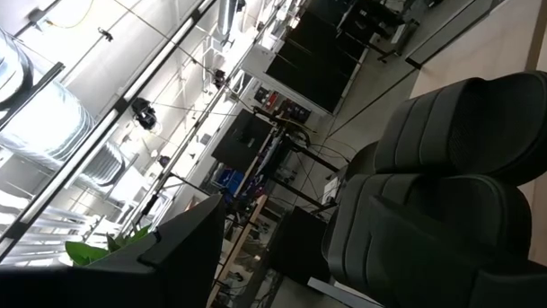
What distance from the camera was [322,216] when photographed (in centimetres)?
326.3

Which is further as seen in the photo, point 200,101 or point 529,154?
point 200,101

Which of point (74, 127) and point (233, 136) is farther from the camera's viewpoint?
point (233, 136)

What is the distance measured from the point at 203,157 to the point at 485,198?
15.348 ft

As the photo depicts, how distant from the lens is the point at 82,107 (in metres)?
2.740

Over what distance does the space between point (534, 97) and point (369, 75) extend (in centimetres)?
473.6

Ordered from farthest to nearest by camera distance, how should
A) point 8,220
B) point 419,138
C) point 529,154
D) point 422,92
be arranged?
point 8,220, point 422,92, point 419,138, point 529,154

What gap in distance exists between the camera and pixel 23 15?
2235mm

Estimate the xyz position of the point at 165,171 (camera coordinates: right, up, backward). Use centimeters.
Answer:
(-170.5, -27.0, -457.7)

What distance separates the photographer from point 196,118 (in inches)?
189.73

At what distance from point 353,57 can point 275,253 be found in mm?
3724

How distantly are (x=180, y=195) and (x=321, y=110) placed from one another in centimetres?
265.9

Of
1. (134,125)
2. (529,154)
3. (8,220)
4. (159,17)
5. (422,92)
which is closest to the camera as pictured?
(529,154)

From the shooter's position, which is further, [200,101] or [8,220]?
[200,101]

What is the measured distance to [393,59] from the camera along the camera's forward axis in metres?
3.945

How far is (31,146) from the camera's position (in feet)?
7.692

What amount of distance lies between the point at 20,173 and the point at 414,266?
12.403 ft

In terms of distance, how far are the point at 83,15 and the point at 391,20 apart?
12.457 feet

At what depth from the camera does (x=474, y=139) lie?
23.1 centimetres

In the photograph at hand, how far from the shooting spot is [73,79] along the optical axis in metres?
2.908

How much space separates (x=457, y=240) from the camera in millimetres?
70

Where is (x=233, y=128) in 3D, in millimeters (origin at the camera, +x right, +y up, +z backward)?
(-449, 278, -3233)

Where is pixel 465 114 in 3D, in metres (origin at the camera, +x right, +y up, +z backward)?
(0.160, 0.033, -0.242)
